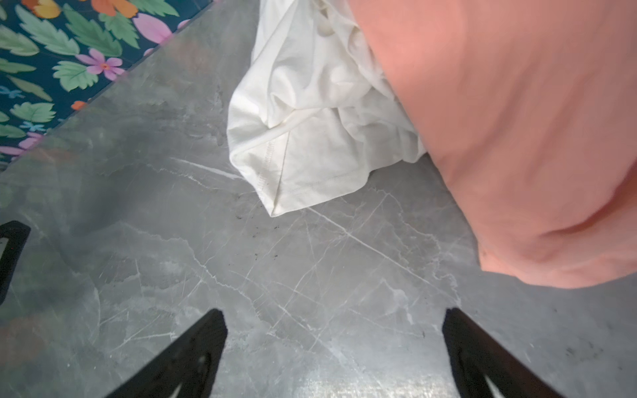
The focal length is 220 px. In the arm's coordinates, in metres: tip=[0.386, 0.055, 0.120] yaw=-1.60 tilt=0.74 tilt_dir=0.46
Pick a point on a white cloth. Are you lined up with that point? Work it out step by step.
White cloth: pixel (319, 125)
Spot straight below the gripper: (379, 275)
Error right in the image ≈ -0.052 m
Error up in the image ≈ 0.133 m
Image right, in the arm's axes = (cos(yaw), sin(yaw)) = (cos(-1.60), sin(-1.60)) = (-0.029, -1.000)
Image up, in the arm's axes = (-sin(yaw), cos(yaw)) = (1.000, -0.029)
Move = error right * image right + error up * image up = -0.052 * (-0.029, -1.000) + 0.133 * (1.000, -0.029) = (0.135, 0.048) m
New position = tip + move = (0.386, 0.055) + (0.135, 0.048) = (0.521, 0.103) m
Distance to move = sqrt(0.135^2 + 0.048^2) = 0.143 m
Lined up (within 0.02 m)? 0.143 >= 0.02, so no
